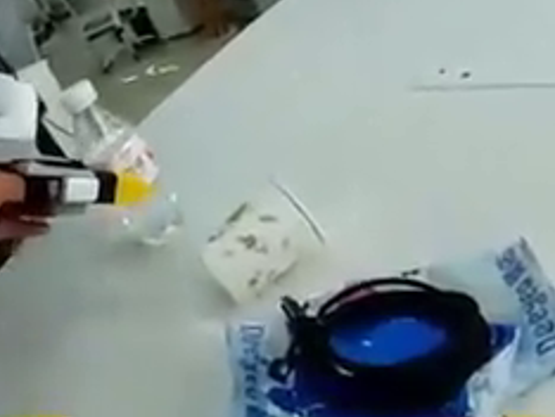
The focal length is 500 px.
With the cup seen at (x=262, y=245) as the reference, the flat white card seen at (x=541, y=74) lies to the right in the picture.
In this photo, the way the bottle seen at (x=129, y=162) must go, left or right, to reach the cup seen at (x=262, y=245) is right.
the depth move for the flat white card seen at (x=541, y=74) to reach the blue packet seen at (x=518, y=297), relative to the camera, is closer
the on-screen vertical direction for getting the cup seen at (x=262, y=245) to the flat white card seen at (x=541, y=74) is up
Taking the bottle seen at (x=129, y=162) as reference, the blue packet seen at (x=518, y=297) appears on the right side in the photo.
